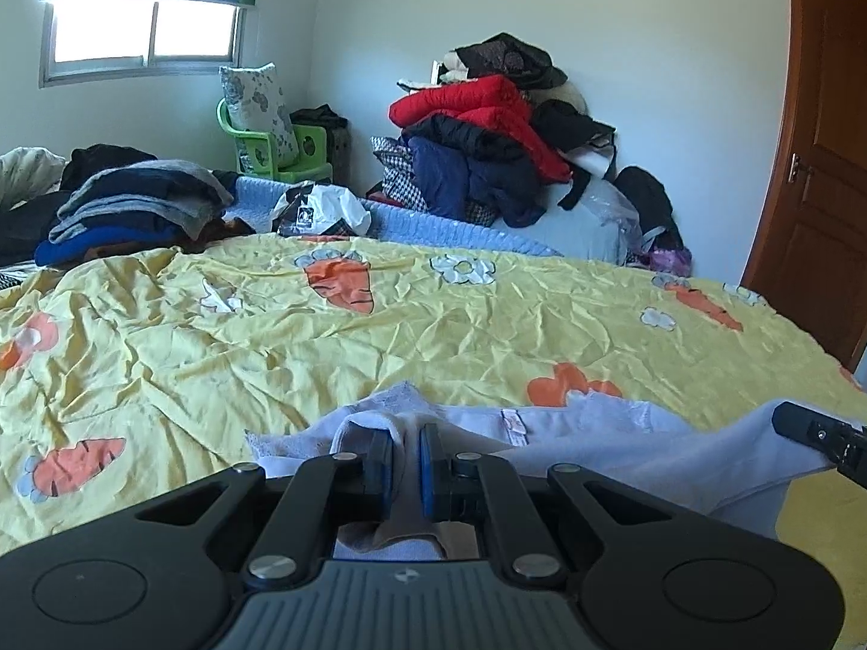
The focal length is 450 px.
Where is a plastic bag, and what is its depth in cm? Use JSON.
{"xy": [308, 210], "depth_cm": 78.3}
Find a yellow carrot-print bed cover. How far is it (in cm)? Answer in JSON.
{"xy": [91, 389], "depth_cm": 32.3}
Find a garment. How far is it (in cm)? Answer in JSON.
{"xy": [88, 161], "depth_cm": 73.1}
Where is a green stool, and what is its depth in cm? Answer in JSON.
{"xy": [312, 150], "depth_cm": 218.9}
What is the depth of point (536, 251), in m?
0.74
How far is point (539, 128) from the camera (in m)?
1.51
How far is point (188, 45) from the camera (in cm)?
173.9
